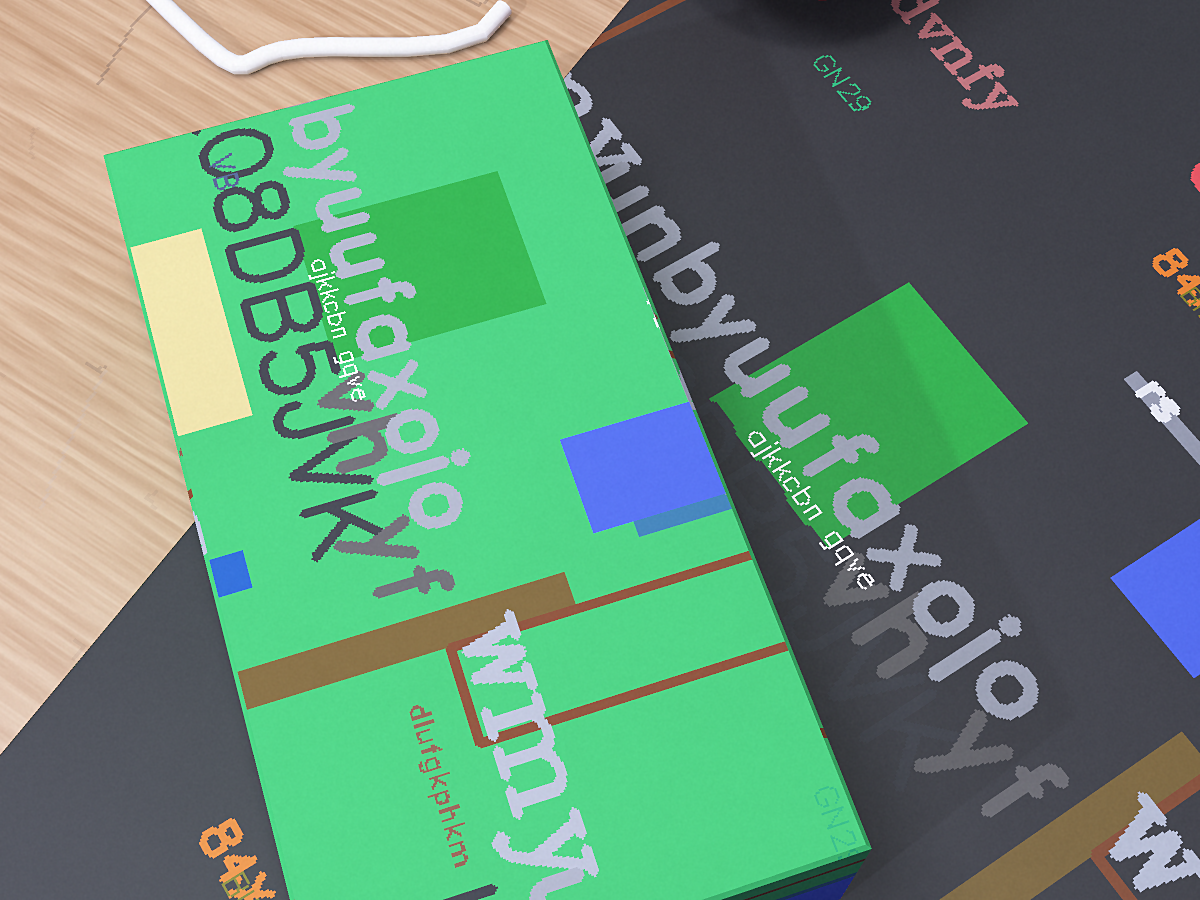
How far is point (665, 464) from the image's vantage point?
305 millimetres

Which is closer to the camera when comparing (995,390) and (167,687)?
(167,687)

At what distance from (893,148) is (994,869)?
15.9cm

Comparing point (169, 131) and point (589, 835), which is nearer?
point (589, 835)

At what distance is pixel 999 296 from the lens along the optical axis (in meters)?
0.368

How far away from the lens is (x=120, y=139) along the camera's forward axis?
0.384 metres

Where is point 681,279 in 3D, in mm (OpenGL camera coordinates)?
(17, 36, -369)

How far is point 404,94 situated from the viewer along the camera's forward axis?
1.115 ft

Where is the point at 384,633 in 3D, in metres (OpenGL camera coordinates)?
(-0.036, -0.031, -0.291)

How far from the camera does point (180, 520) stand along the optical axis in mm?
344

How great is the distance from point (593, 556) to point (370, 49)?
152 mm

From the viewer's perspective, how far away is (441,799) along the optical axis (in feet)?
0.914

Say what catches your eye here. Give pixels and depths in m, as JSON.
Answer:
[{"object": "box", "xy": [468, 511], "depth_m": 0.301}]

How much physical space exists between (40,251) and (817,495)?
0.173m

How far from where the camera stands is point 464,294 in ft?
1.049

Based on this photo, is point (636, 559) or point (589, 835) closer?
point (589, 835)

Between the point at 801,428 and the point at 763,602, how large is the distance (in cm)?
6.9

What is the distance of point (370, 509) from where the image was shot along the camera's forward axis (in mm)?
301
